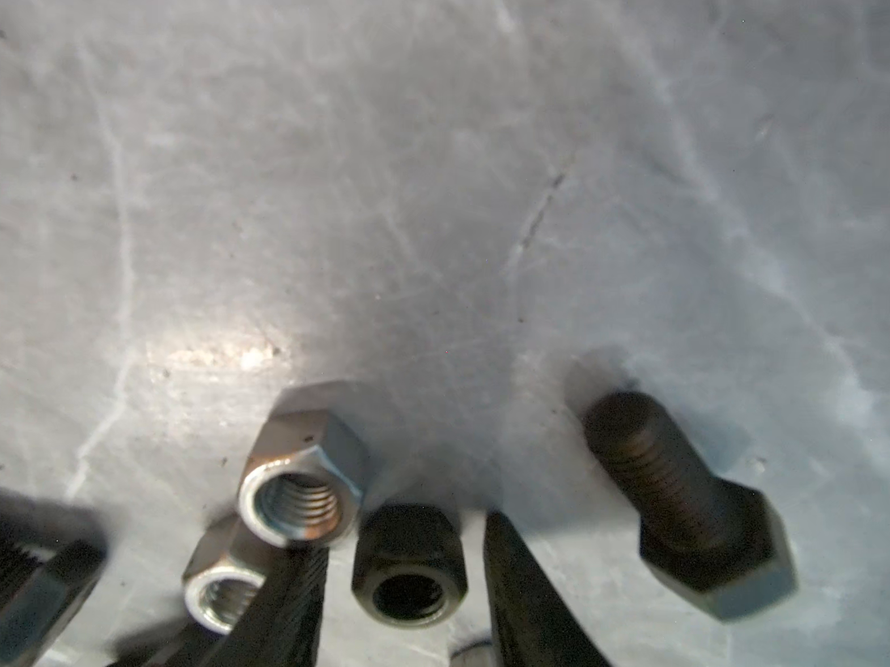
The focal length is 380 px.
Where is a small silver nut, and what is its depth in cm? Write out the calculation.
Pixel: (306, 470)
Opposite edges: (285, 547), (323, 411)
Span in the image = sqrt((323 - 285)^2 + (547 - 411)^2) = 141 px
True span ≈ 2.8 cm
Distance from the camera = focal length * true span / span in the image = 380 * 2.8 / 141 = 7.5 cm
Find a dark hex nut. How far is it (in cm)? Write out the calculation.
Pixel: (409, 585)
Opposite edges: (354, 566), (464, 566)
Span in the image = 464 - 354 = 110 px
True span ≈ 2.4 cm
Distance from the camera = focal length * true span / span in the image = 380 * 2.4 / 110 = 8.3 cm
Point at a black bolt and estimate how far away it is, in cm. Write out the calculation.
Pixel: (688, 505)
Opposite edges: (633, 504), (696, 452)
Span in the image = sqrt((696 - 633)^2 + (504 - 452)^2) = 82 px
True span ≈ 1.5 cm
Distance from the camera = focal length * true span / span in the image = 380 * 1.5 / 82 = 7.0 cm
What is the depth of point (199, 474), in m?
0.088
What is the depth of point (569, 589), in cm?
10.5
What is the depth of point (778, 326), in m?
0.075
